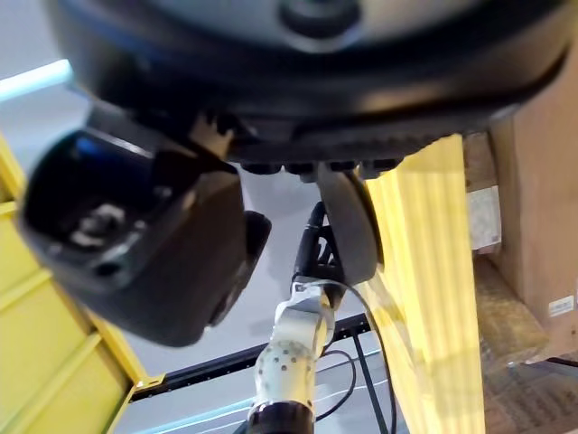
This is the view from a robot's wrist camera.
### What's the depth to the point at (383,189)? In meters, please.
0.16 meters

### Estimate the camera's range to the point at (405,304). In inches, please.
8 inches

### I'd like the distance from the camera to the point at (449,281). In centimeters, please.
17 centimeters

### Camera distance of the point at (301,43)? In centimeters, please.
4 centimeters

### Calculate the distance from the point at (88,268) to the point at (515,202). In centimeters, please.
46 centimeters

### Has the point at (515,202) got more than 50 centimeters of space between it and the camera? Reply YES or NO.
NO

